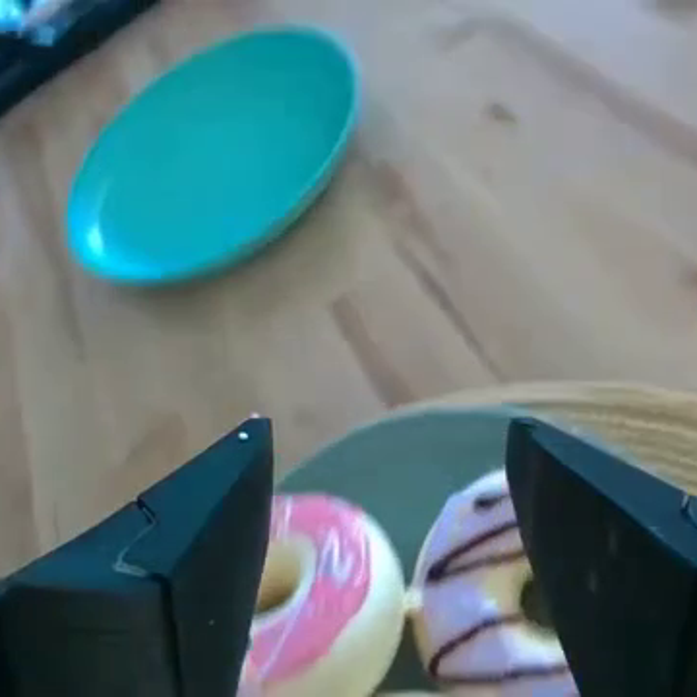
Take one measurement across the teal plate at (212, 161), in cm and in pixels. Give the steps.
True span ≈ 19.6 cm
Edges: (98, 274), (333, 39)
Span in the image = √((333 - 98)² + (274 - 39)²) = 332 px
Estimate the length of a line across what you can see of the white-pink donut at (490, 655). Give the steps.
True span ≈ 3.4 cm
Edges: (413, 623), (522, 587)
Span in the image = √((522 - 413)² + (623 - 587)²) = 115 px
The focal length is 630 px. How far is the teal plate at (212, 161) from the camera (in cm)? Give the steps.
Depth = focal length × true span / span in the image = 630 × 19.6 / 332 = 37.2 cm
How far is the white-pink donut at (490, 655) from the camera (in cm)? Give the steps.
Depth = focal length × true span / span in the image = 630 × 3.4 / 115 = 18.6 cm
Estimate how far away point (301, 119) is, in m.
0.380
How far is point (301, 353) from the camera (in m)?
0.296
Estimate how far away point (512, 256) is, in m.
0.278
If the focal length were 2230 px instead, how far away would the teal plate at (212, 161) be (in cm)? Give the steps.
Depth = focal length × true span / span in the image = 2230 × 19.6 / 332 = 131.7 cm
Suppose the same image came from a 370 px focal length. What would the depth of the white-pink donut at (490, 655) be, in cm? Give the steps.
Depth = focal length × true span / span in the image = 370 × 3.4 / 115 = 10.9 cm
